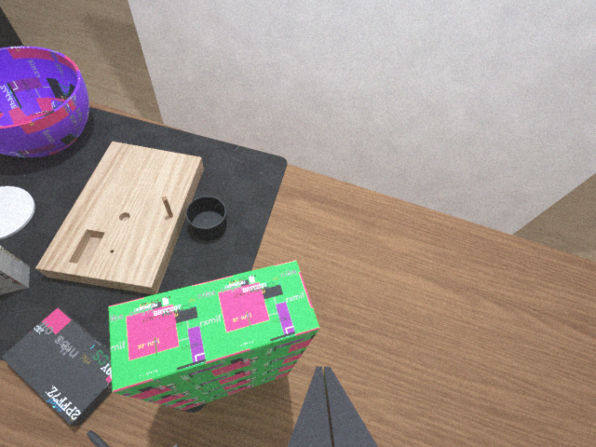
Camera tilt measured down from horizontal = 58°
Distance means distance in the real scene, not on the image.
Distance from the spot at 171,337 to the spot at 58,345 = 25.5 cm
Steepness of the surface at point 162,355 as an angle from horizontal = 0°
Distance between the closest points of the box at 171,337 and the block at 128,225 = 9.1 cm
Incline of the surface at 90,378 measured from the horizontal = 0°
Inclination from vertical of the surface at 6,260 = 0°
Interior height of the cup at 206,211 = 3.4 cm
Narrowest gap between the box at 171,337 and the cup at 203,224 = 14.8 cm
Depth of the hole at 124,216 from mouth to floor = 1.1 cm
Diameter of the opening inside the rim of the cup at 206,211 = 5.0 cm
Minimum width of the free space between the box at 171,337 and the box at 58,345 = 4.9 cm
